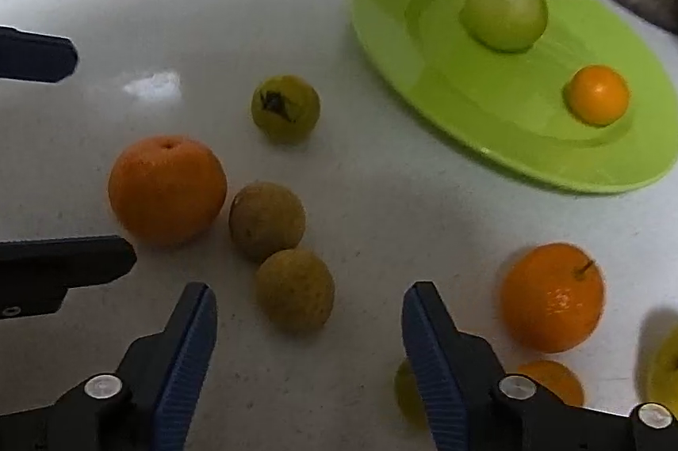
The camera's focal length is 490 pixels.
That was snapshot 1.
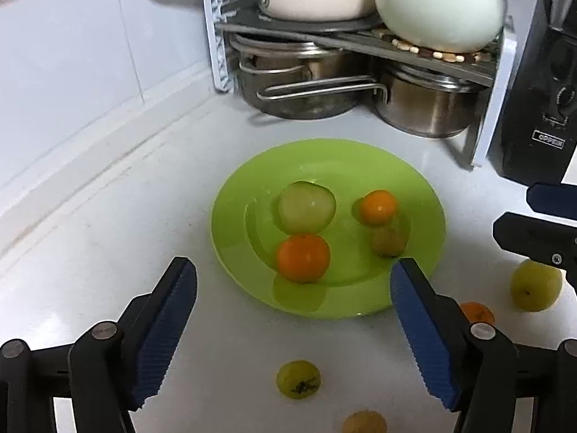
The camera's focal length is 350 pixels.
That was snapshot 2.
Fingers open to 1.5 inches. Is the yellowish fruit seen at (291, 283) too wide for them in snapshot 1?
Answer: Nope.
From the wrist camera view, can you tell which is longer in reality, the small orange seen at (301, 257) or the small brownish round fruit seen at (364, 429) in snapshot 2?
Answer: The small orange.
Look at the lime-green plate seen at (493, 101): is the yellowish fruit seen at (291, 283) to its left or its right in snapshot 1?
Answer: Left.
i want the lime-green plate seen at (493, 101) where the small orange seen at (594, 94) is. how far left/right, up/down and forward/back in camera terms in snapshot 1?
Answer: Right 2.2 inches, then up 0.2 inches, then back 0.6 inches.
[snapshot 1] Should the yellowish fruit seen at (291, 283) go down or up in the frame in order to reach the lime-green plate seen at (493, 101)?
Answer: Up.
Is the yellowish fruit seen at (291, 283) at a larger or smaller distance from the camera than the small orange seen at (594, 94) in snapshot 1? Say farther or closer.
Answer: Closer.
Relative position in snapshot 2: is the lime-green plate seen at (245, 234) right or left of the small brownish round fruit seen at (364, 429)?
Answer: Left.
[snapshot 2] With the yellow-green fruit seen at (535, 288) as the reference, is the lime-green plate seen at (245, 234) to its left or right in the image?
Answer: Left.
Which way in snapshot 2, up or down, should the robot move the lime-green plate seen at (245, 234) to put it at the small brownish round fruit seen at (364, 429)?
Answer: Down.
